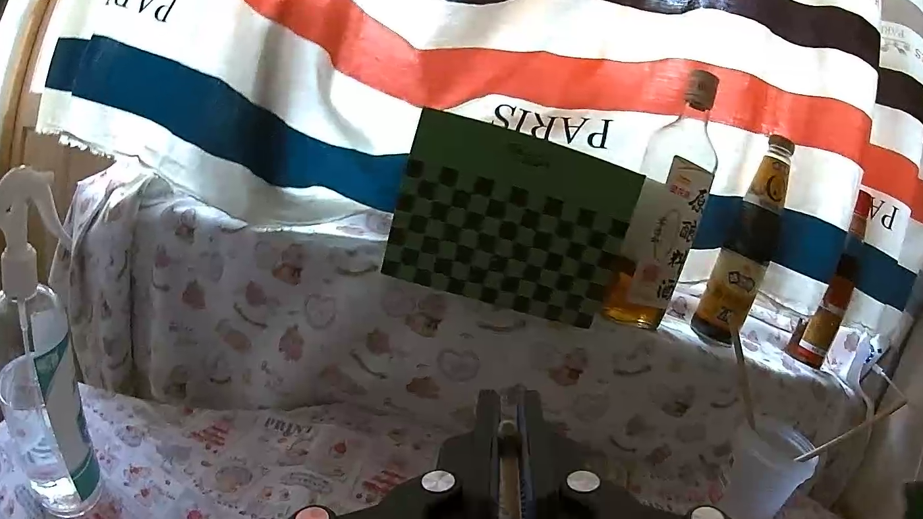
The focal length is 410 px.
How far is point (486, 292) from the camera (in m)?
0.31
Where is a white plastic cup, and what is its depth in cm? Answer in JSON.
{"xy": [762, 474], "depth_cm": 28.8}
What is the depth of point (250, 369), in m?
0.34
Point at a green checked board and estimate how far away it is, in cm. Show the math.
Pixel: (503, 218)
Edge pixels: (400, 188), (619, 252)
Size in the image = √((619 - 400)² + (252 - 188)²) = 228 px
Real size ≈ 17.3 cm
Distance from the camera = focal length × real size / size in the image = 410 × 17.3 / 228 = 31.1 cm
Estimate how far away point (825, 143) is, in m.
0.31
